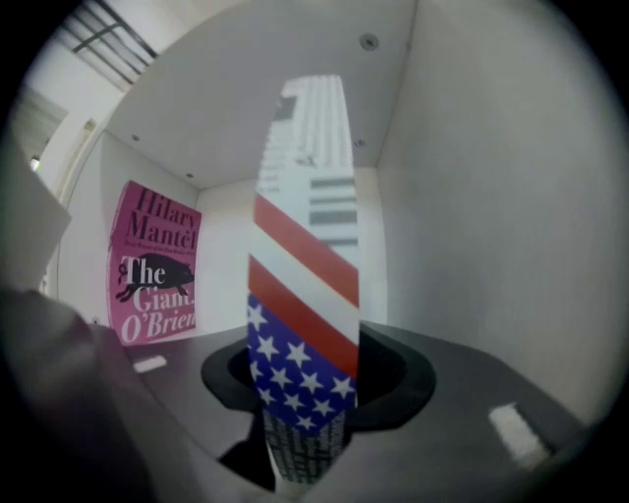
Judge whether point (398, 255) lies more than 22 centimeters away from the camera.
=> No.
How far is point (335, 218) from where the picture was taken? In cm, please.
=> 6.1 centimeters.
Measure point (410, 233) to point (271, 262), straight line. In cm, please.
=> 12.6 centimeters.
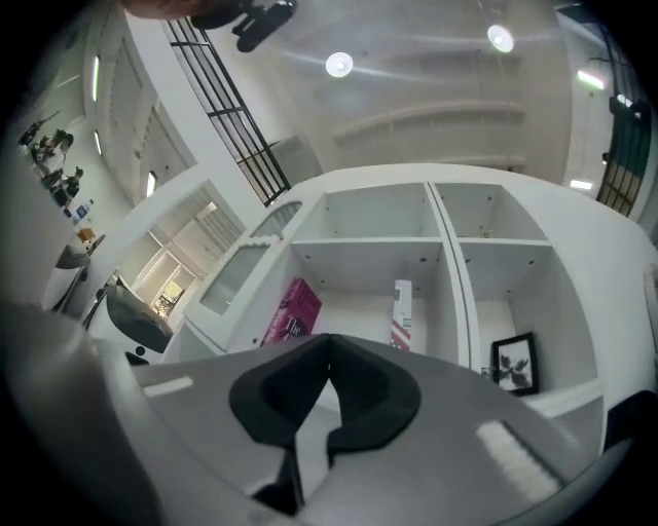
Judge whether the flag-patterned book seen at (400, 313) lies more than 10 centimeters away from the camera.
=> Yes.
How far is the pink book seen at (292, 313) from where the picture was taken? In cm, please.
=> 40.5 centimeters.
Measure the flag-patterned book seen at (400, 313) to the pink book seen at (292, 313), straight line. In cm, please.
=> 27.4 centimeters.
